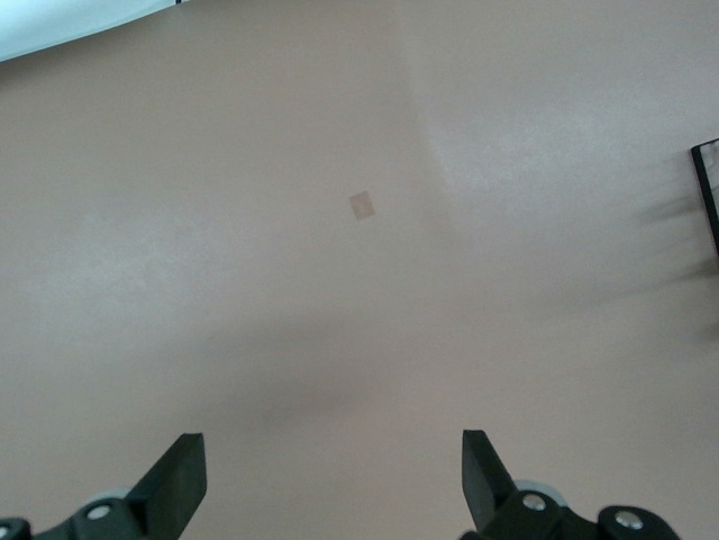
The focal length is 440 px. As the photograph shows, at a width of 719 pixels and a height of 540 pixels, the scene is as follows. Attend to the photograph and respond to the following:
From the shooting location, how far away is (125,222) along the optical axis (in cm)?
54.5

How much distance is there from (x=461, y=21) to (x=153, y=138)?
0.39 m

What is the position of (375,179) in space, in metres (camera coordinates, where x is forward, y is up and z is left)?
(0.517, 0.113, -0.015)

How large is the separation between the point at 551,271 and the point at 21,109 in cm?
68.2

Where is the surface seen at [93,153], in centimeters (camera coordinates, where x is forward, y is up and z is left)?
(54.1, 15.2, 33.7)

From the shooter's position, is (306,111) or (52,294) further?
(52,294)

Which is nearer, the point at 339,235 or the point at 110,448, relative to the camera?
the point at 339,235

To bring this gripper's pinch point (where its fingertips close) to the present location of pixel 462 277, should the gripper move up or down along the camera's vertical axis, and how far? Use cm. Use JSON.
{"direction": "up", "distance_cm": 5.9}

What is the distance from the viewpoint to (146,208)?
54.1 cm

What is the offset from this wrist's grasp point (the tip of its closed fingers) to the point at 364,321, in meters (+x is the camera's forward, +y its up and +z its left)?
(0.368, 0.006, -0.012)

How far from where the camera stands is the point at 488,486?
0.379 ft

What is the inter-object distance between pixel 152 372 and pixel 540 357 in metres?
0.49

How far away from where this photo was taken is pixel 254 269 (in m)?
0.54

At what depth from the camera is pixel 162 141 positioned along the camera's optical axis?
1.749 feet

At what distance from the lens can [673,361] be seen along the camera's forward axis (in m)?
0.51

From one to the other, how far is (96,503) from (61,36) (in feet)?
2.05

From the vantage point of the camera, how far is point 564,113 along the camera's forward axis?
495 millimetres

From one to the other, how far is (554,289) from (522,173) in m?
0.14

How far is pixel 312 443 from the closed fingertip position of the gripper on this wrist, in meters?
0.42

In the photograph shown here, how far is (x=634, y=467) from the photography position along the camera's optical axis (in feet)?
1.71

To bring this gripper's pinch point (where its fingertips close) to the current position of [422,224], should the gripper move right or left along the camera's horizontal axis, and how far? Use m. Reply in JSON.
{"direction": "right", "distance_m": 0.081}

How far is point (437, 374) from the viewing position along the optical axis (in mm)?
531

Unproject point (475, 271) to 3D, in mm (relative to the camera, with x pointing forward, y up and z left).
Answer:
(517, 4, -134)

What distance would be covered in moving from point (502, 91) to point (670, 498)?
0.53m
